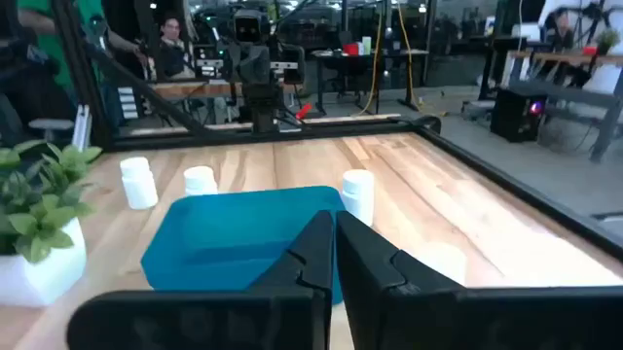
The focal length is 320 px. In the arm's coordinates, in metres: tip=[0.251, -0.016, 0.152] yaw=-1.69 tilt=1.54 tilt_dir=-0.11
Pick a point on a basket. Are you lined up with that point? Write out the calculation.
Basket: pixel (235, 233)
Going straight down, the gripper lands: below the picture
Offset right in the picture ≈ -0.097 m
Offset up in the picture ≈ 0.192 m
Picture right, in the arm's axes = (cos(yaw), sin(yaw)) = (cos(-1.69), sin(-1.69)) = (-0.119, -0.993)
Picture up, in the arm's axes = (-sin(yaw), cos(yaw)) = (0.993, -0.119)
Move = offset right × picture right + offset up × picture up = -0.097 × (-0.119, -0.993) + 0.192 × (0.993, -0.119) = (0.202, 0.073) m
New position = tip + move = (0.251, -0.016) + (0.202, 0.073) = (0.453, 0.057) m
Length of the move = √(0.202² + 0.073²) = 0.215 m
Lined up (within 0.02 m)? 0.215 ≥ 0.02, so no
